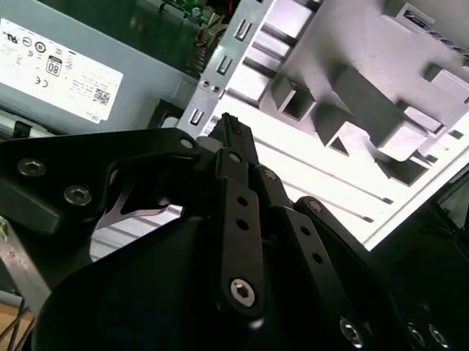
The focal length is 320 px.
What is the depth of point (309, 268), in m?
0.079
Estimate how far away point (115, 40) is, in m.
0.195
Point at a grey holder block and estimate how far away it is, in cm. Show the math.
Pixel: (396, 135)
Edges: (364, 128), (389, 100)
Span in the image = sqrt((389 - 364)^2 + (128 - 100)^2) = 38 px
Actual span ≈ 3.0 cm
Distance = focal length * actual span / span in the image = 320 * 3.0 / 38 = 25.3 cm
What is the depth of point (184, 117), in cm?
20.6
